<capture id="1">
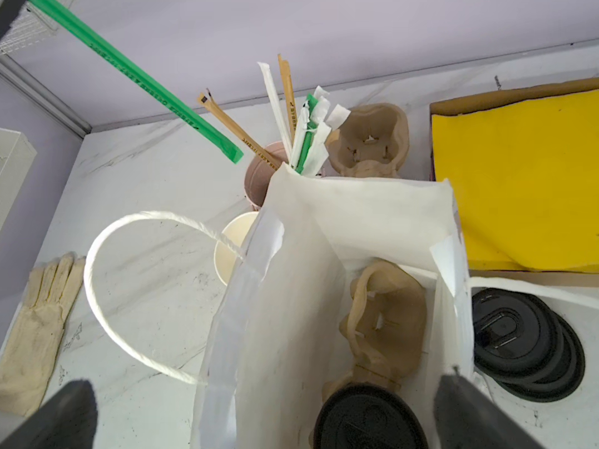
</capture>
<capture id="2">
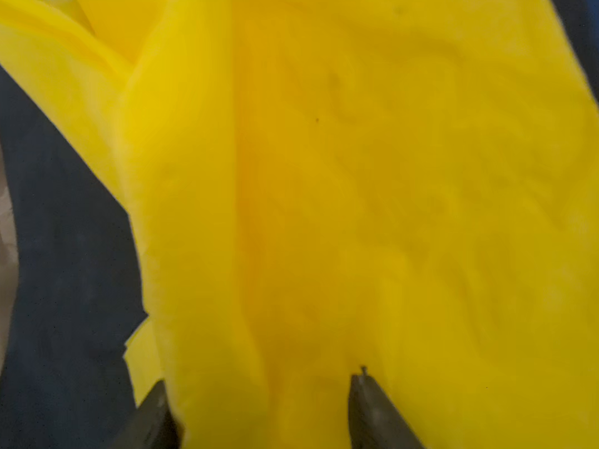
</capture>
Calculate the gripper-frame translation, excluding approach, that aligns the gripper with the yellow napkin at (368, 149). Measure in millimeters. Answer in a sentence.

I'd say 31 millimeters right and 49 millimeters up.

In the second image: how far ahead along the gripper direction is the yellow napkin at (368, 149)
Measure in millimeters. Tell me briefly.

33 millimeters along the approach axis.

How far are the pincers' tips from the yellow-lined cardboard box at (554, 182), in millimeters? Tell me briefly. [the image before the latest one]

450 millimeters in a straight line.

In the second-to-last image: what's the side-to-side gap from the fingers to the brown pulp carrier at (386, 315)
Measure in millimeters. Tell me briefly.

Probably 149 millimeters right.

